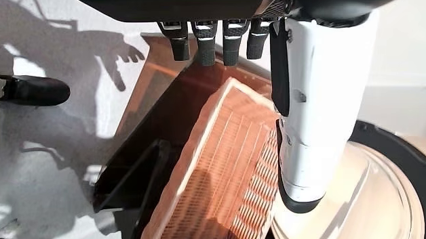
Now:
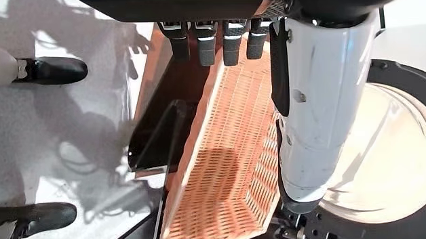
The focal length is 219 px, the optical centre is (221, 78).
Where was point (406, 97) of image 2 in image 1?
[383, 160]
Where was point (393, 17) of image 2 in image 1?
[368, 75]
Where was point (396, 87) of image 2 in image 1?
[374, 148]
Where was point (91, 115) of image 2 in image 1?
[63, 142]
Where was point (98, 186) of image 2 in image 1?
[52, 225]
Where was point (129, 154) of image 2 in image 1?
[96, 190]
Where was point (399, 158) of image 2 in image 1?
[377, 223]
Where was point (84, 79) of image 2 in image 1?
[63, 103]
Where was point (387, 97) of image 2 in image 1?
[365, 157]
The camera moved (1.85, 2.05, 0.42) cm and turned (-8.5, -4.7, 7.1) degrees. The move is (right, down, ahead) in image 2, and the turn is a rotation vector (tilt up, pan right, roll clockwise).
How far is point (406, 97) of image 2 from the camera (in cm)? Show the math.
Same point in image 1: (383, 160)
Lens distortion: small
Corrected for the turn = (383, 160) rotated by (8.5, 4.7, -7.1) degrees = (413, 107)
Shift in y = 107 - 97 = 10 px
Pixels from centre = 107 - 78 = 29 px
Depth = (focal length × move down - pixels from centre × move ahead) / shift = (219 × 2.05 - 29 × 0.42) / 10 = (448.95 - 12.18) / 10 = 436.77 / 10 = 43.7 cm
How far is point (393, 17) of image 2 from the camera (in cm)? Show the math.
Same point in image 1: (368, 75)
Lens distortion: small
Corrected for the turn = (368, 75) rotated by (8.5, 4.7, -7.1) degrees = (395, 20)
Shift in y = 20 - 17 = 3 px, too small to triangulate
Estimated depth ≈ 157.7 cm
